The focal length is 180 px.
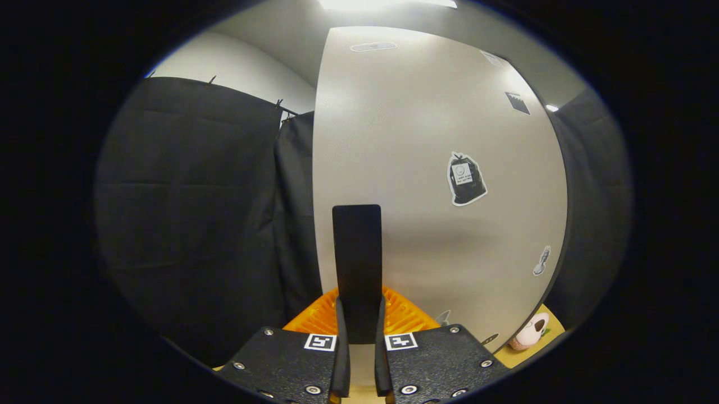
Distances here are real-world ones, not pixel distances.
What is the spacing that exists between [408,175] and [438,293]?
0.138 meters

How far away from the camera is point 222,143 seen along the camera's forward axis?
0.505m

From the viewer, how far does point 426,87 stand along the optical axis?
5.89 inches

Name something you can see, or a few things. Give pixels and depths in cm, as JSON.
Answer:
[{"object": "cabinet door", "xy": [427, 168], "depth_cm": 15.4}, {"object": "black handle", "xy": [357, 269], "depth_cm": 11.2}]

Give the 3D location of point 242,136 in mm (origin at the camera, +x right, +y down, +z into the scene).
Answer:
(-489, -327, 576)

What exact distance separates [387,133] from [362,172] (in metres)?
0.051

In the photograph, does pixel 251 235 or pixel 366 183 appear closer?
pixel 366 183

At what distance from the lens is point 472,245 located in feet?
0.476

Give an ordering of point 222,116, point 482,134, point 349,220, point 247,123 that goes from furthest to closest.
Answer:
point 247,123, point 222,116, point 482,134, point 349,220

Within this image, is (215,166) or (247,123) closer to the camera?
(215,166)

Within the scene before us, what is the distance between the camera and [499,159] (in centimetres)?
13.6

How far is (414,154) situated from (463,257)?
0.122m

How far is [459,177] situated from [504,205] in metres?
0.060

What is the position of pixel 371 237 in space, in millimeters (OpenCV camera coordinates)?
(7, 22, 112)

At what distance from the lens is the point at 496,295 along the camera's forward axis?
5.35 inches

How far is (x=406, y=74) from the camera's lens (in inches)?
6.05

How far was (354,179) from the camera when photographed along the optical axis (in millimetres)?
167

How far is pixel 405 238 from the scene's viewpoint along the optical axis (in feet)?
0.520
